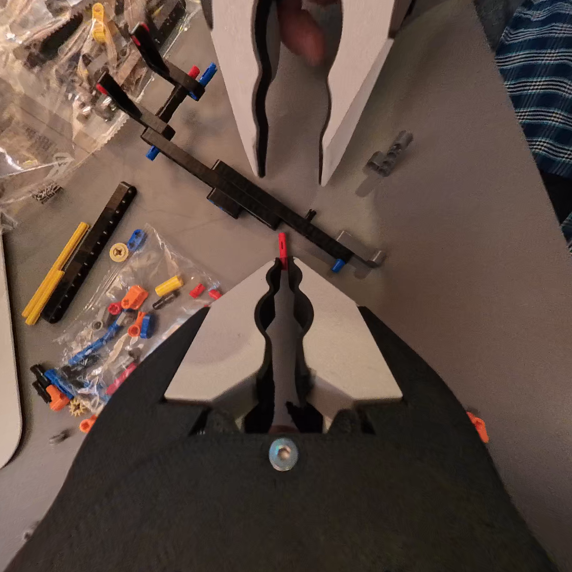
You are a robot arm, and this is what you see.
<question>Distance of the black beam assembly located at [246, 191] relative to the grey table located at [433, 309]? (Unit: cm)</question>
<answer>13.8</answer>
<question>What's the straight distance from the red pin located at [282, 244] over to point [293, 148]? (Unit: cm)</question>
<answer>6.8</answer>
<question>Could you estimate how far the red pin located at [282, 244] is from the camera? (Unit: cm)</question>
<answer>15.4</answer>
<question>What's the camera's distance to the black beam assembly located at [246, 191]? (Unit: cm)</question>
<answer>15.0</answer>
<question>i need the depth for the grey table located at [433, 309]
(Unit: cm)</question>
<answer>15.1</answer>
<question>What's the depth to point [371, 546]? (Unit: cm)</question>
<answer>3.8</answer>
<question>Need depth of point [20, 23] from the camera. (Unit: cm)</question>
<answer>17.7</answer>
